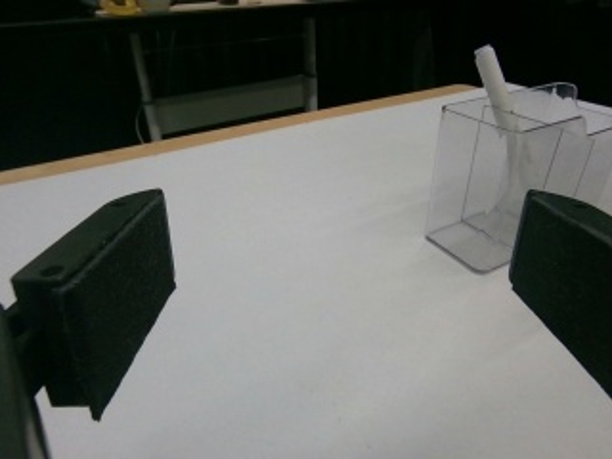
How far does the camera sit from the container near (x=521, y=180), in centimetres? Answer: 25.1 centimetres
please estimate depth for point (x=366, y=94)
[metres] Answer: 2.125 metres
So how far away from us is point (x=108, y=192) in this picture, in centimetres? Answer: 41.5 centimetres
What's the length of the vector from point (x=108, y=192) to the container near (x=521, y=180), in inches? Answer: 14.4 inches
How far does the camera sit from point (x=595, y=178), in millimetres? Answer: 292 millimetres
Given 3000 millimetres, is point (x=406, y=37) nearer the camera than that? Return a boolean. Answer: true
